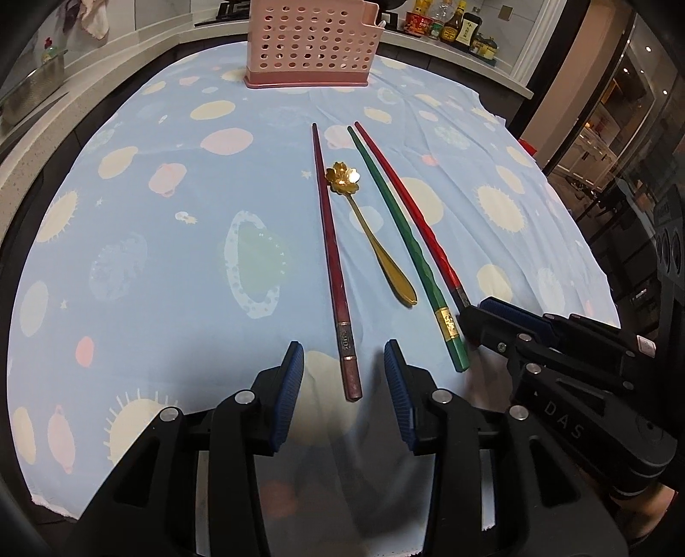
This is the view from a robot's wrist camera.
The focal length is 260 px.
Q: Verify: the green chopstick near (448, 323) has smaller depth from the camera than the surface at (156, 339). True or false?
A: False.
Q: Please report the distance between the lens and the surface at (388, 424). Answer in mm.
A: 116 mm.
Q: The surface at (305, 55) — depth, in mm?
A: 256 mm.
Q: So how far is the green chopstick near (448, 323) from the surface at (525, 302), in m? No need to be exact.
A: 0.09 m.
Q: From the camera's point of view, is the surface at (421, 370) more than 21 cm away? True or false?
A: False.
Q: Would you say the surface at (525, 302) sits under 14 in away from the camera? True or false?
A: True.
